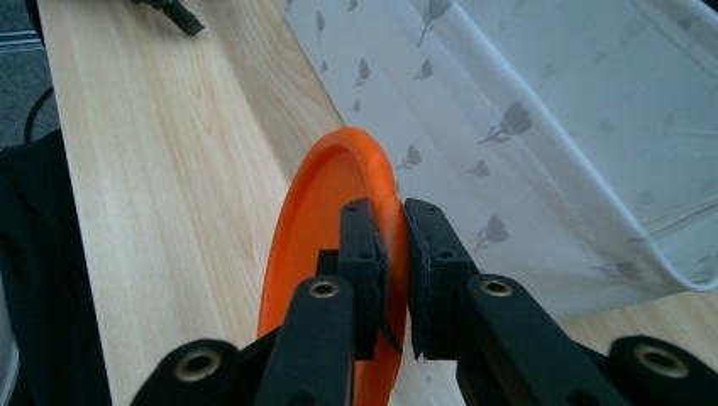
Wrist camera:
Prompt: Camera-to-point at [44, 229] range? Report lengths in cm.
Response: 36.7cm

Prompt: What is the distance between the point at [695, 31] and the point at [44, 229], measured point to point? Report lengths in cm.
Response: 65.1cm

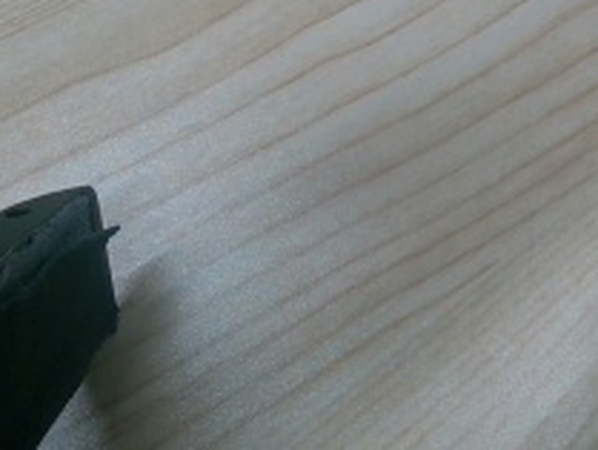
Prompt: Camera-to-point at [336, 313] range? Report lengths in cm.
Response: 9.9cm

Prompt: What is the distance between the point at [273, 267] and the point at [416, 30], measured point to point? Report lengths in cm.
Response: 5.3cm

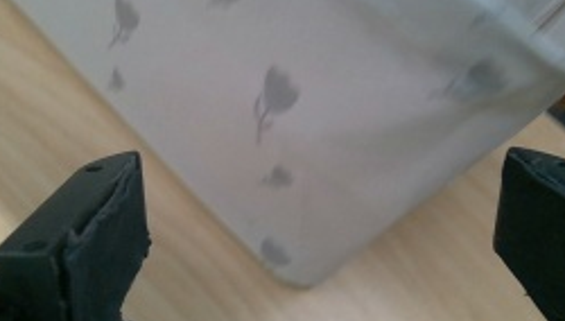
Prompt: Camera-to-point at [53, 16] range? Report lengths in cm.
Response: 28.8cm

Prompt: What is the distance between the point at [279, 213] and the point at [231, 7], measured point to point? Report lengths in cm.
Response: 10.1cm

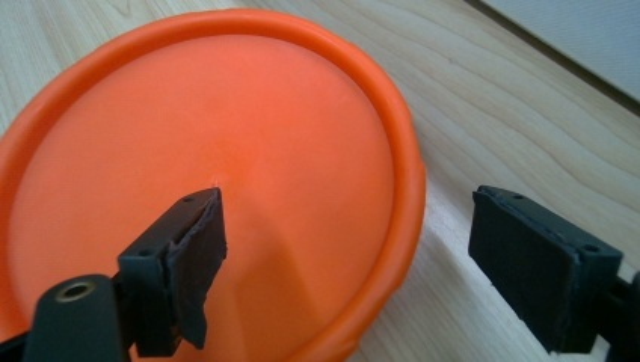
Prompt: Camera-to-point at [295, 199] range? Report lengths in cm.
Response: 10.3cm

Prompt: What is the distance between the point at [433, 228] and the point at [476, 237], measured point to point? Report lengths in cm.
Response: 3.0cm

